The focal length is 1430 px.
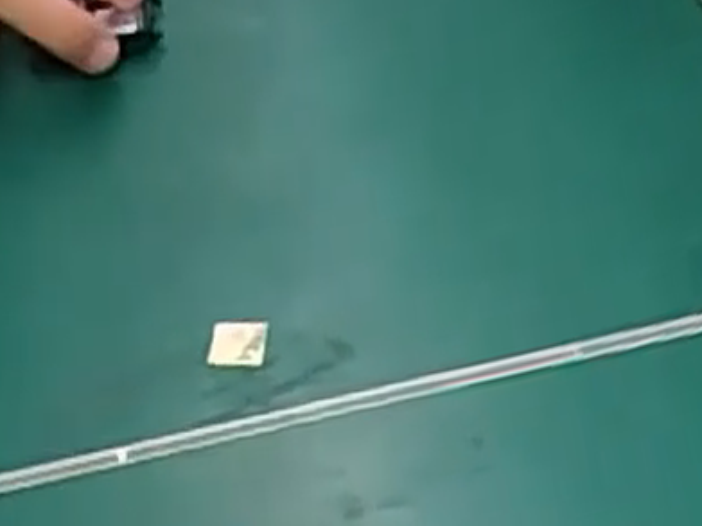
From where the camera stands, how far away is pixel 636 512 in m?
0.366

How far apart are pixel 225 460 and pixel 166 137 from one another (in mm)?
145

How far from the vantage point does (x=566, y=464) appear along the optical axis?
1.226 ft

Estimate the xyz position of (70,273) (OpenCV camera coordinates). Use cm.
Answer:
(-8.7, 0.3, 45.0)

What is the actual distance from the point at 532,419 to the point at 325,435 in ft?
0.181

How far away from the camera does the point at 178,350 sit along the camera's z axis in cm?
40.7

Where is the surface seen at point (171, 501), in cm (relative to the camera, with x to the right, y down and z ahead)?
(-4.6, 6.2, 37.5)

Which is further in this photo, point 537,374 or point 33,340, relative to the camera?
point 33,340

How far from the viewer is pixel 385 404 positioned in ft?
1.272

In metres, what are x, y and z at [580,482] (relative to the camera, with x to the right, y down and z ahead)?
(0.060, 0.057, 0.371)

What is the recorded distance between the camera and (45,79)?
1.639ft

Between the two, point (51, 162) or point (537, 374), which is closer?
point (537, 374)

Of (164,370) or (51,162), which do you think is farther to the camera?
(51,162)

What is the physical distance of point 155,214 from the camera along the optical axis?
18.25 inches

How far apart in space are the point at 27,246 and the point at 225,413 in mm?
108

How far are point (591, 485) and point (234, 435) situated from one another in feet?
0.314

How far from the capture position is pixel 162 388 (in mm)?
396

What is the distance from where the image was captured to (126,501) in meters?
0.376

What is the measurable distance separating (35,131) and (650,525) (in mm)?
252

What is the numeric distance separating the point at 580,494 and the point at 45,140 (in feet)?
0.748

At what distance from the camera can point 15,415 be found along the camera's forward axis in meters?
0.404

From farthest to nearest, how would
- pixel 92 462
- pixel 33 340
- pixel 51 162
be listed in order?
pixel 51 162 → pixel 33 340 → pixel 92 462

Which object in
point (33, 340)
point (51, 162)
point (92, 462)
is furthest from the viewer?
point (51, 162)
